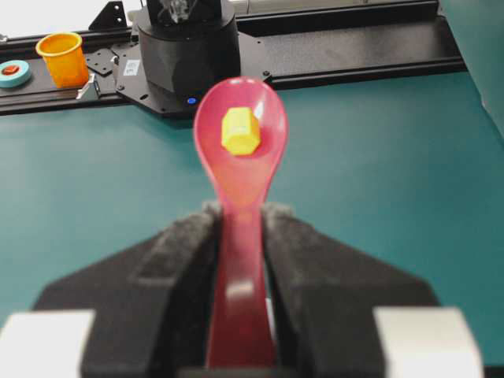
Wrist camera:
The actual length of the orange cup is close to 7 cm.
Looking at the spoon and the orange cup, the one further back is the orange cup.
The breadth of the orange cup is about 5 cm.
